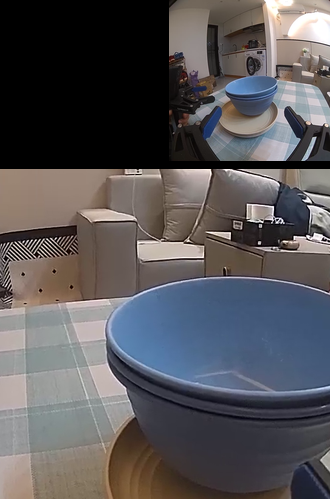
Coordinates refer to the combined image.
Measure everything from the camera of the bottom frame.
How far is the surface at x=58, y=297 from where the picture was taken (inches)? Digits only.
85.7
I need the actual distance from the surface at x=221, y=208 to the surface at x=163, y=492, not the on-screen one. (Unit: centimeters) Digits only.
174.6
